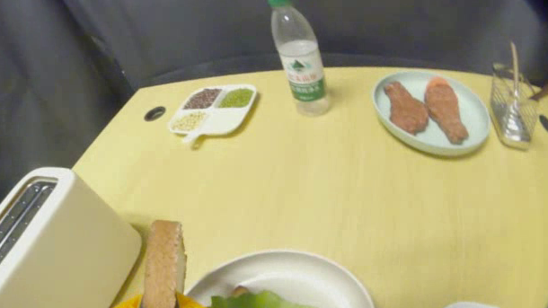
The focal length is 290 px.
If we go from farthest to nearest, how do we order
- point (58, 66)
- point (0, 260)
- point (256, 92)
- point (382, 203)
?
point (58, 66) → point (256, 92) → point (382, 203) → point (0, 260)

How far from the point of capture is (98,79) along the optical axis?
75.3 centimetres

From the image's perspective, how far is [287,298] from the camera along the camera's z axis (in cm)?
25.6

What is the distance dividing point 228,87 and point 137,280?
1.516 ft

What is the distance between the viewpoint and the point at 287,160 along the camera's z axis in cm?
42.6

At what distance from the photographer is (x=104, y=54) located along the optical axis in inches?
28.91

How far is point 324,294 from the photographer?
0.838ft

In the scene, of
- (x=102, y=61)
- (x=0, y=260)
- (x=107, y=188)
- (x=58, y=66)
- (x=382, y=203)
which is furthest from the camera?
(x=102, y=61)

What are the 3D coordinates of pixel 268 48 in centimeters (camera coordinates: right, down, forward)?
(0.4, -29.3, 68.9)

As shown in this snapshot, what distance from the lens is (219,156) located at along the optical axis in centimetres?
45.7

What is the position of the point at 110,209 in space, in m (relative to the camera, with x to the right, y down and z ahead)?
(-0.176, 0.070, 0.281)

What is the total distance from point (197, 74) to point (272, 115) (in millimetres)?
371

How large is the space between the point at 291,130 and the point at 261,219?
0.617 feet

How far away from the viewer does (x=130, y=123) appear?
614 mm

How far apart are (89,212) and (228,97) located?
1.276ft

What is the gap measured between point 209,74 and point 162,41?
167 mm

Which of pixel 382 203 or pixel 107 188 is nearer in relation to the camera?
pixel 382 203

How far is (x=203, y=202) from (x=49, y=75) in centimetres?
65.5

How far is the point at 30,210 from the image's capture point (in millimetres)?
210

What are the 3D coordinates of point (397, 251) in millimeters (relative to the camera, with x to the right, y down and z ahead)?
(145, 111, 289)

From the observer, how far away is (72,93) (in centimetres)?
68.6

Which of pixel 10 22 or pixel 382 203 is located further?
pixel 10 22
